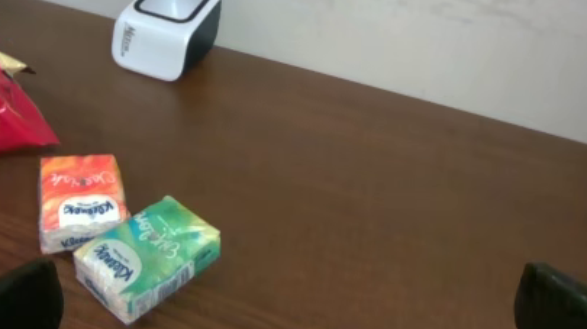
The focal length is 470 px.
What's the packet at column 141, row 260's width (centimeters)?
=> 5.1 cm
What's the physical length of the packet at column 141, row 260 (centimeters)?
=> 7.4 cm
